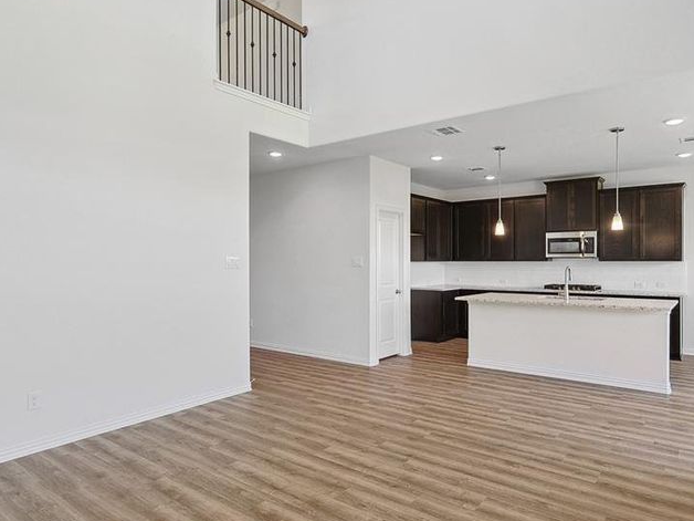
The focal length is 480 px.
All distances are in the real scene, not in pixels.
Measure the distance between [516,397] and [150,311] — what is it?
3.38 metres

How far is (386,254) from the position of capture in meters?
6.38

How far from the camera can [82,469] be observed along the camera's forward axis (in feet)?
10.3

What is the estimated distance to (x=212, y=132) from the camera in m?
4.58

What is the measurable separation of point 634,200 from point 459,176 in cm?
249

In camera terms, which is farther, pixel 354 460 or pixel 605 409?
pixel 605 409

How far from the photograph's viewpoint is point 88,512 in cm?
258

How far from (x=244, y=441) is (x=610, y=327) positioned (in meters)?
3.80

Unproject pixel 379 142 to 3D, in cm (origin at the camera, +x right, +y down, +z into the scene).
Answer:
(36, -128, 523)

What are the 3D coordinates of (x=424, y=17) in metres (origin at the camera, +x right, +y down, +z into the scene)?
(0.73, -2.25, 4.46)

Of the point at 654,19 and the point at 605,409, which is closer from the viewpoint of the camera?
the point at 654,19

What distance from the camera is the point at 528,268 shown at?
311 inches

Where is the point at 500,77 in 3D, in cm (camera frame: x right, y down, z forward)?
(130, -154, 402)

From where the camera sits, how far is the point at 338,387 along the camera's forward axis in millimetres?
4940

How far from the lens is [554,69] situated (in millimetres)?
3746

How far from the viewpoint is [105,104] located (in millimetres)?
3845

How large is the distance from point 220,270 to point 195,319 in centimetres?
51

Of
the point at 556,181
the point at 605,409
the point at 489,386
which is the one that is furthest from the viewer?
the point at 556,181

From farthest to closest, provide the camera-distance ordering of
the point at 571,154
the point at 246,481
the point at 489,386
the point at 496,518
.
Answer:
1. the point at 571,154
2. the point at 489,386
3. the point at 246,481
4. the point at 496,518

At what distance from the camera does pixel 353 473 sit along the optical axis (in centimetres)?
293

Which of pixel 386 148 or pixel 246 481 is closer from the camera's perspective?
pixel 246 481

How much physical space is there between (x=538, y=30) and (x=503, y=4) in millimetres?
416

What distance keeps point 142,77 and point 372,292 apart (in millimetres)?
3360
